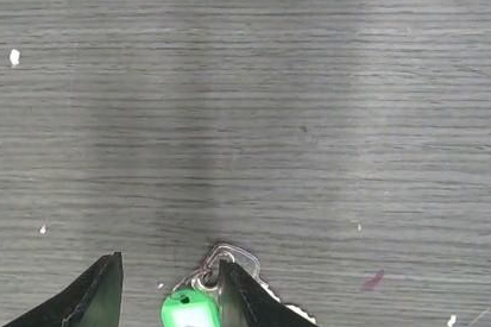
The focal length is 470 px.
The green key: nearer than 0.07 m to the end effector's fingertips? Answer: yes
